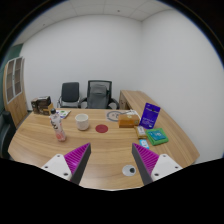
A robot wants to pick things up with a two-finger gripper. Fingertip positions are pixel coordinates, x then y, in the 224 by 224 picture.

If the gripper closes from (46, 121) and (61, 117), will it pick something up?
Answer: No

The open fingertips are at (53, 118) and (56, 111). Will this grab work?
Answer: Yes

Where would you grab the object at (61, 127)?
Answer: [[47, 115], [59, 114]]

